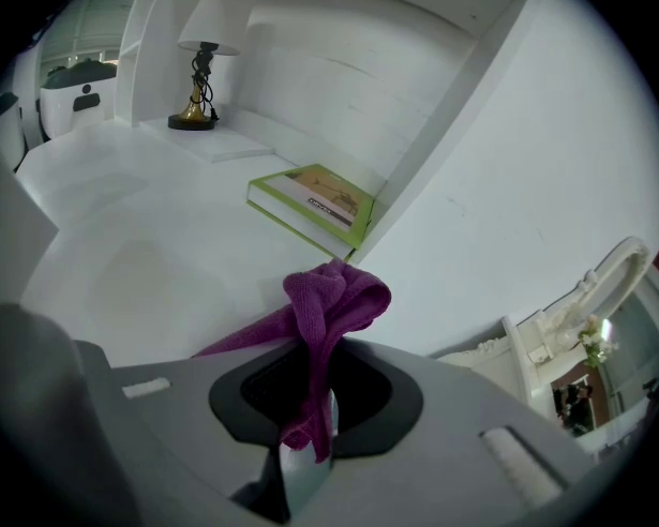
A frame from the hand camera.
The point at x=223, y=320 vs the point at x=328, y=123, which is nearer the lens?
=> point at x=223, y=320
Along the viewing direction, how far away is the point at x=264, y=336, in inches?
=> 4
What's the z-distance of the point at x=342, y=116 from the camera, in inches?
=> 11
